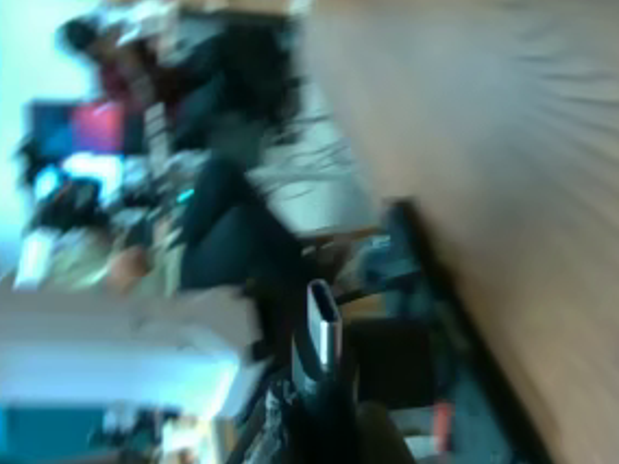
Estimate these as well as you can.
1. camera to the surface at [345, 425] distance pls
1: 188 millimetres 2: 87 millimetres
2: 87 millimetres
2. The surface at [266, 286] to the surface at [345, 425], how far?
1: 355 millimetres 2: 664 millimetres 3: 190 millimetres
1: 355 millimetres
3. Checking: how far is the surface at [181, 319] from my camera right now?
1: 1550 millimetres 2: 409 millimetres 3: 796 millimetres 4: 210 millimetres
2: 409 millimetres
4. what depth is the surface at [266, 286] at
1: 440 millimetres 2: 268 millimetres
1: 440 millimetres
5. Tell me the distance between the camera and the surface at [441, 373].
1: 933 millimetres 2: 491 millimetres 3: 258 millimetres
2: 491 millimetres
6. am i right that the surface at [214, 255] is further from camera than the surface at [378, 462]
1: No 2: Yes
2: Yes
